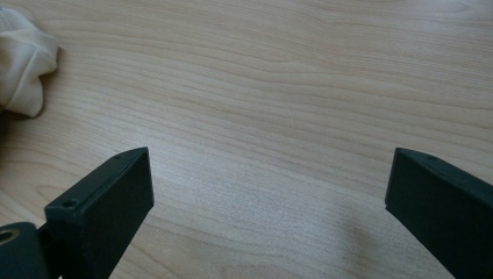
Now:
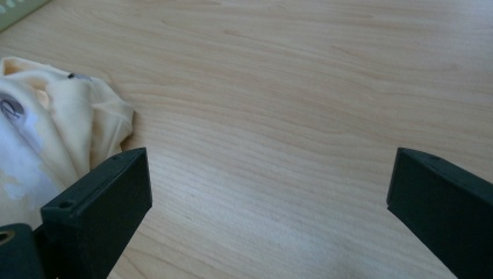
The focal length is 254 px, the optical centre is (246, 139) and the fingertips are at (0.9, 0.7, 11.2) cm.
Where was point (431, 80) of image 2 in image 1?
[381, 11]
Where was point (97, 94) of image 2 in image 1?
[7, 23]
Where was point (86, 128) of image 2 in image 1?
out of view
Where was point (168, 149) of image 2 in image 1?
[98, 84]
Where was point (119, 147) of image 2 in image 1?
[37, 80]
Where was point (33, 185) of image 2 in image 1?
out of view
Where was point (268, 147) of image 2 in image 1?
[208, 76]
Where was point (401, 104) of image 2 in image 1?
[350, 32]
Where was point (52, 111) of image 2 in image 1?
out of view
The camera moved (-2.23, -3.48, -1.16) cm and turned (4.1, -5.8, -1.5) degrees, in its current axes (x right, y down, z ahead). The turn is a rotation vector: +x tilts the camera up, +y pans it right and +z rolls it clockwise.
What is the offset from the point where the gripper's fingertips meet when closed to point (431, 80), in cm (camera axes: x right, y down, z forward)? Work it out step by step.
Match in image 1: (381, 11)
Lens distortion: small
Corrected for the turn = (381, 11) rotated by (-4.1, 5.8, 1.5) degrees = (414, 30)
Shift in y = 30 - 80 = -50 px
Pixels from centre = 30 - 139 = -109 px
Depth = (focal length · move down - pixels from centre · move ahead) / shift = (254 · (-3.48) - (-109) · (-1.16)) / (-50) = (-883.92 - 126.44) / (-50) = -1010.36 / (-50) = 20.2 cm
Right of the camera ≈ 15.0 cm
Down from the camera ≈ -4.7 cm
Offset = (right, down, depth) - fingertips = (15.0, -4.7, 20.2) - (0.9, 0.7, 11.2) = (14.1, -5.4, 9.0) cm
Between the fingers? no
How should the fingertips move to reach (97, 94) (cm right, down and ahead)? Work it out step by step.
Match in image 1: (7, 23)
Lens distortion: small
Corrected for the turn = (7, 23) rotated by (-4.1, 5.8, 1.5) degrees = (60, 47)
Shift in y = 47 - 94 = -47 px
Pixels from centre = 47 - 139 = -92 px
Depth = (focal length · move down - pixels from centre · move ahead) / shift = (254 · (-3.48) - (-92) · (-1.16)) / (-47) = (-883.92 - 106.72) / (-47) = -990.64 / (-47) = 21.1 cm
Right of the camera = (x - centre x) · depth / focal length = (97 - 246) · 21.1 / 254 = -12.4 cm
Down from the camera = (y - centre y) · depth / focal length = (94 - 139) · 21.1 / 254 = -3.7 cm
Offset = (right, down, depth) - fingertips = (-12.4, -3.7, 21.1) - (0.9, 0.7, 11.2) = (-13.3, -4.4, 9.9) cm
Between the fingers? no
